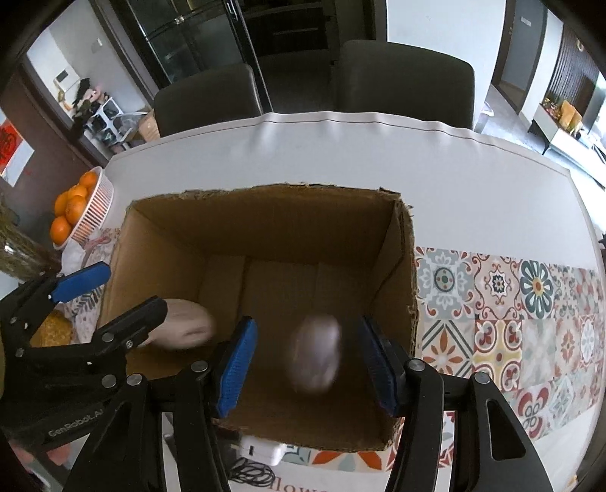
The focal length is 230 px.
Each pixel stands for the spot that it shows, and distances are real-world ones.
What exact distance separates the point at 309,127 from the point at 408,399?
0.46 meters

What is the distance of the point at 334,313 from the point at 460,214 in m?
0.24

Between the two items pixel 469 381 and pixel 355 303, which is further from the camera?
pixel 355 303

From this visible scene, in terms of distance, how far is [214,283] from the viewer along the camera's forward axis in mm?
284

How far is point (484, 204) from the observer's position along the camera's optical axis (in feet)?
0.93

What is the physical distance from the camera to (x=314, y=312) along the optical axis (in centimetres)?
25.4

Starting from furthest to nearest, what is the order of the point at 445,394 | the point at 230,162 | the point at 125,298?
the point at 230,162 → the point at 125,298 → the point at 445,394

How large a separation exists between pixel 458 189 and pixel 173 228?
0.40 metres

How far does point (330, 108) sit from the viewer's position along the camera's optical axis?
4.838 feet

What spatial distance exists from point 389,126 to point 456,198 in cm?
19.3

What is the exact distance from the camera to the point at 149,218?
0.19 metres

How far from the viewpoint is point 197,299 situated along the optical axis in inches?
11.17

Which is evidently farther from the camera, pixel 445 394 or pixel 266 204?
pixel 266 204

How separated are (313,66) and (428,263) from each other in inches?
95.41

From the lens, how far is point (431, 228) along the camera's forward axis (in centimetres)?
28.4

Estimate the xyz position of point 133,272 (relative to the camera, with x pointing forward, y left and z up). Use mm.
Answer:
(182, 169, -11)

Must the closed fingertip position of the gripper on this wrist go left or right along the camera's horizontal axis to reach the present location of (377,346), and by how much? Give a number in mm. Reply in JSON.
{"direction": "right", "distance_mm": 28}

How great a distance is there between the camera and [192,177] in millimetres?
400

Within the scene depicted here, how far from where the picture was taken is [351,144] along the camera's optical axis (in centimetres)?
36.6

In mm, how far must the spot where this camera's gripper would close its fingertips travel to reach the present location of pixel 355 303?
130

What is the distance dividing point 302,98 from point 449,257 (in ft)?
6.21

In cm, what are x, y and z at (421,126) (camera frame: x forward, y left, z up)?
(36.2, -22.6, 26.4)

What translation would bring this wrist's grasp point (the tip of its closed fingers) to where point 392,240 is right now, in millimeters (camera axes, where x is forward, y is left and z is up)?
(26, -59, 50)

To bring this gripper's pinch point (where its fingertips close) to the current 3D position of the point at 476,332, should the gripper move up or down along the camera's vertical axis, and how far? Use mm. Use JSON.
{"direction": "down", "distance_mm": 52}

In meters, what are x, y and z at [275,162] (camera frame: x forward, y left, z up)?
(0.375, 0.054, 0.170)

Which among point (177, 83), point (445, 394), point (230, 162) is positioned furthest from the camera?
point (177, 83)

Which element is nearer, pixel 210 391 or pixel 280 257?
pixel 210 391
